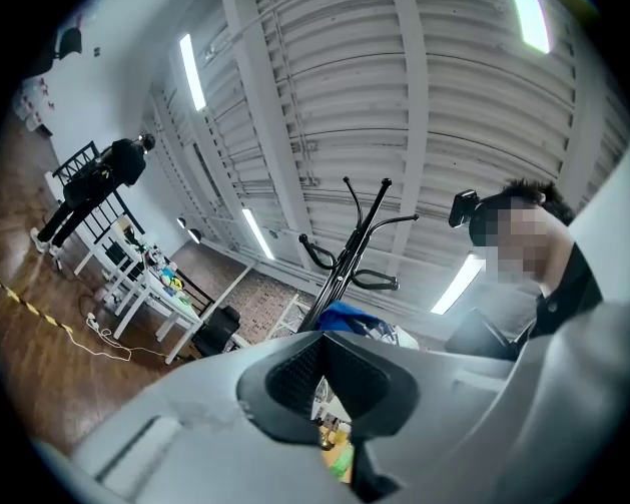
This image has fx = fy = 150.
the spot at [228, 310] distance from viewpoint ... 229 cm
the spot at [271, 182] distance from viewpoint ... 250 cm
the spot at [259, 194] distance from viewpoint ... 290 cm
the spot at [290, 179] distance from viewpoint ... 206 cm
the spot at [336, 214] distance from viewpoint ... 232 cm
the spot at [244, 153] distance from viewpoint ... 232 cm
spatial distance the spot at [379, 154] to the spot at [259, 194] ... 235 cm
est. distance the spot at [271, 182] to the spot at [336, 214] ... 128 cm
